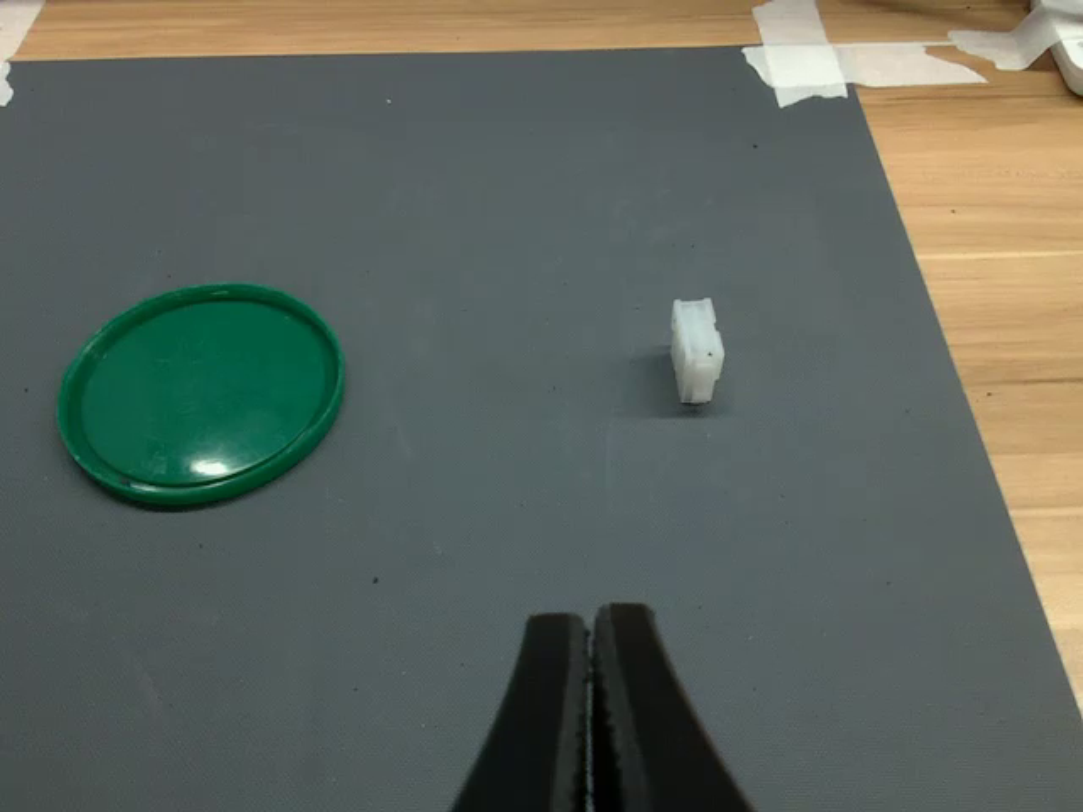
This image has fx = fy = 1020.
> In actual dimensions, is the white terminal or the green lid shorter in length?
the white terminal
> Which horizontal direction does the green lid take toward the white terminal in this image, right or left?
right
